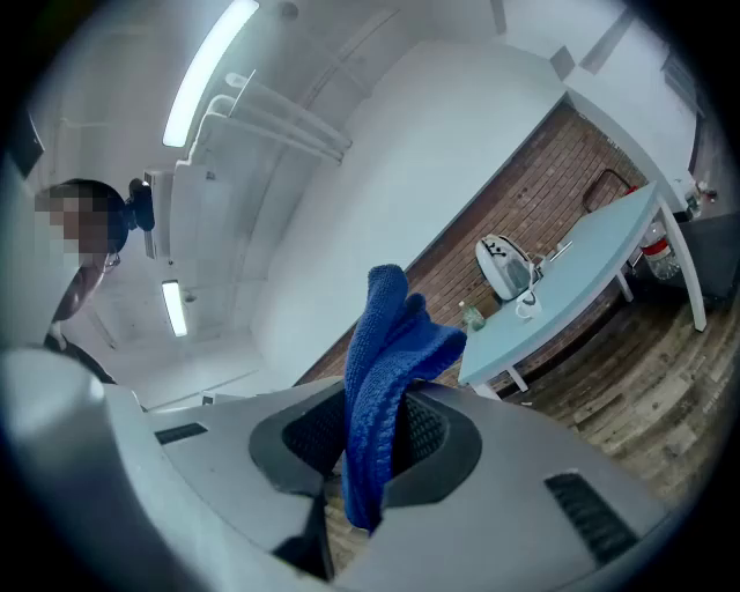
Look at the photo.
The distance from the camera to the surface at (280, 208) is 197 cm.
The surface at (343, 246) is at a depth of 171 cm.
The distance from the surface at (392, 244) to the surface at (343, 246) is 53 cm.
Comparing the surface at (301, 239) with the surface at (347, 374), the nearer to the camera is the surface at (347, 374).
